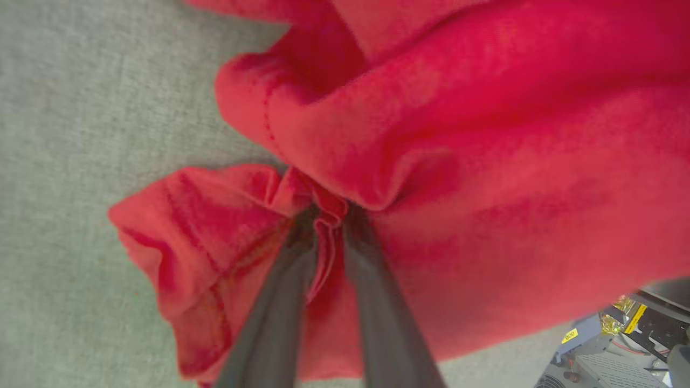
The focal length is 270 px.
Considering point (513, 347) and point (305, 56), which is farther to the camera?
point (513, 347)

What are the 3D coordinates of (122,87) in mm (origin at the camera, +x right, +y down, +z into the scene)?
(-64, -28, 73)

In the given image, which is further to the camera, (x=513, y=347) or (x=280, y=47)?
(x=513, y=347)

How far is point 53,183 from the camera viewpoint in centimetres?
7.7

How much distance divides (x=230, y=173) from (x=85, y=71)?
50 millimetres

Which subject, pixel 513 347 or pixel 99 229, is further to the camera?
pixel 513 347

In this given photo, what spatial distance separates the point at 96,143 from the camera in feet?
0.249

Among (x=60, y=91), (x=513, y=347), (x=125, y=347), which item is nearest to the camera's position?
(x=60, y=91)

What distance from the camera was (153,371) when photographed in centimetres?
9.7

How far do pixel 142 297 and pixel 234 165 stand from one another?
2.34 inches

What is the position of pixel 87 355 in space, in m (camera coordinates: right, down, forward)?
(-0.098, 0.065, 0.093)

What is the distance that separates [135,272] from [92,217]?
0.074 feet

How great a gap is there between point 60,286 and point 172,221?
0.174 feet

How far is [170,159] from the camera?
0.261 feet

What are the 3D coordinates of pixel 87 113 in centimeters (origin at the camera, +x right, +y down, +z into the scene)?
(-7.6, -2.1, 7.4)

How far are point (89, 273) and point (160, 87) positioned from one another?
0.069m

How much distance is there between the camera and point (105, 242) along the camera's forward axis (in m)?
0.083

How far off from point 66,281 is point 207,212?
0.193 feet

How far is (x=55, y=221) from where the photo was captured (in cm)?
8.0

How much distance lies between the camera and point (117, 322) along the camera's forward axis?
9.0 centimetres

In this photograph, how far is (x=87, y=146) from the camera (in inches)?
2.99

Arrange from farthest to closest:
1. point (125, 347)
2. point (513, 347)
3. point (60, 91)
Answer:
point (513, 347), point (125, 347), point (60, 91)

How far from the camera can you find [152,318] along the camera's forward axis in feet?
0.300
